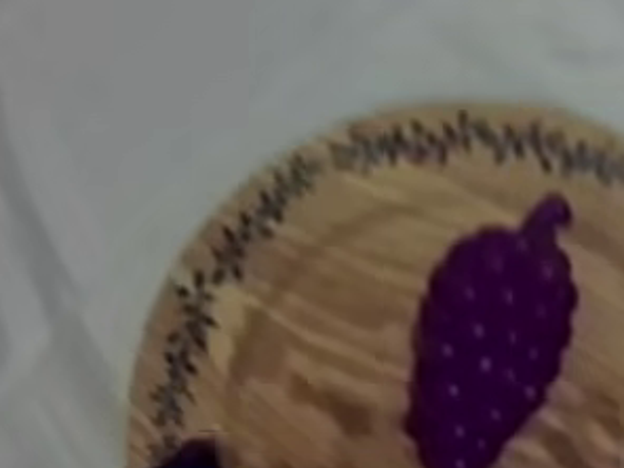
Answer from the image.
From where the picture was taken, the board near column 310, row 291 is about 440 millimetres away.
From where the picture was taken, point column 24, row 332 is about 487 millimetres away.
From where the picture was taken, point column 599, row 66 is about 428 millimetres away.
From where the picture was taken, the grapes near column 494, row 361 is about 398 millimetres away.
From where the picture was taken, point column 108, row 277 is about 483 millimetres away.
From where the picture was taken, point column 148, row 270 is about 476 millimetres away.
